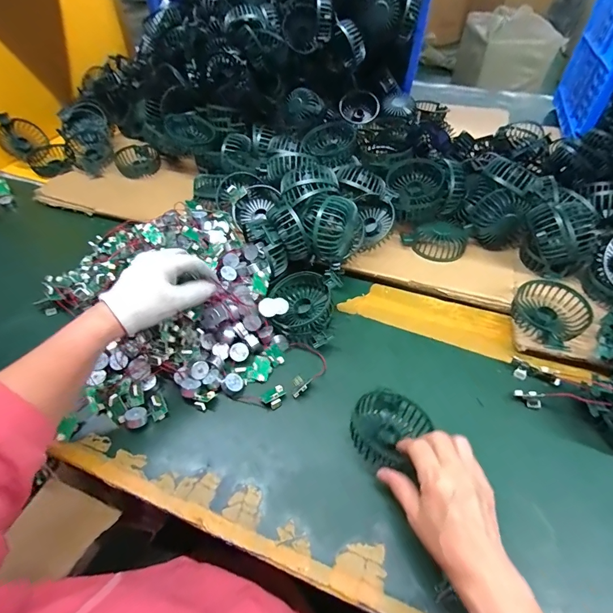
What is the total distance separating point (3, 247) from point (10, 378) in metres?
0.519

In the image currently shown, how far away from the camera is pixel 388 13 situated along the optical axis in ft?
2.544

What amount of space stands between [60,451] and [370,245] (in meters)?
0.492

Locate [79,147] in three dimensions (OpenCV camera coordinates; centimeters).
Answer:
(-49.9, -34.9, 79.0)

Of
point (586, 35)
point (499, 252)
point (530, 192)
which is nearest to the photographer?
point (530, 192)

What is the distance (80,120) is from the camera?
81.2cm

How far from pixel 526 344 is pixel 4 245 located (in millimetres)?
923

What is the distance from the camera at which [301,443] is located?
0.436 m

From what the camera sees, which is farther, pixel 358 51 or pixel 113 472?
pixel 358 51

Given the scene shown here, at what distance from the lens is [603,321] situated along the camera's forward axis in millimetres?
470

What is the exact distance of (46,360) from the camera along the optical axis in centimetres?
33.9

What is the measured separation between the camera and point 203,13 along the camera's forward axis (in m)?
0.833

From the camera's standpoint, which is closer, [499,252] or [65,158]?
[499,252]

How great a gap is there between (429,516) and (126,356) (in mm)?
385

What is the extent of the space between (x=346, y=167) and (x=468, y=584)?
57.0 centimetres

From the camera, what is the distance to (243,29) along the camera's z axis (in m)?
0.774

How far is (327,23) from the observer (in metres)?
0.782

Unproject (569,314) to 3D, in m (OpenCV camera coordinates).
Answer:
(0.357, 0.010, 0.488)

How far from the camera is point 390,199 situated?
0.566 m

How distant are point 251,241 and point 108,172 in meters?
0.444

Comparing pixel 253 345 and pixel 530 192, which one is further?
pixel 530 192

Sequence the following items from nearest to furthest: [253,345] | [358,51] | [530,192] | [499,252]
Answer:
[253,345] < [530,192] < [499,252] < [358,51]

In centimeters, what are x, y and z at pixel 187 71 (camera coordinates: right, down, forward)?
(-26.7, -53.0, 80.9)
